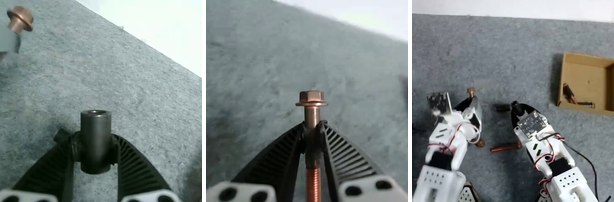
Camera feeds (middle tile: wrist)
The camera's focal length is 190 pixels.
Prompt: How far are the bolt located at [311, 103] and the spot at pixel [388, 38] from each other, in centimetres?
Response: 41.5 cm

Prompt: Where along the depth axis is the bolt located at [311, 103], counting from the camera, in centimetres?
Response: 11.5 cm

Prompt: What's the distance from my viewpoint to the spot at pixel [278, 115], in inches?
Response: 9.3 in

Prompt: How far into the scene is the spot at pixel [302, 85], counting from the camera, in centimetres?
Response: 28.0 cm

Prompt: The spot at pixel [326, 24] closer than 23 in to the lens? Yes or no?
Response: yes

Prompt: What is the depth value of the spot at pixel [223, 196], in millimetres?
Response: 71 mm

